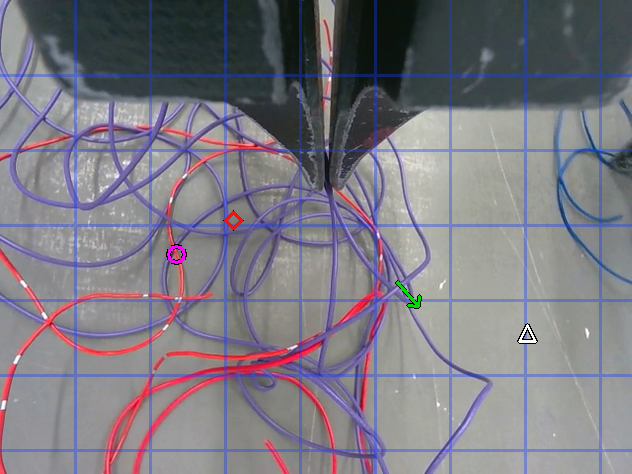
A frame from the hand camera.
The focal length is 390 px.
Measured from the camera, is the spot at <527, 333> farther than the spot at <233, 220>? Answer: yes
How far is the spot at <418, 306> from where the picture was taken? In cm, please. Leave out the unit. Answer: 21.7
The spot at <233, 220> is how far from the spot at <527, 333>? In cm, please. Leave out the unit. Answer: 18.9
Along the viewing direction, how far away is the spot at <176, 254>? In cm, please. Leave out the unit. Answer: 18.4
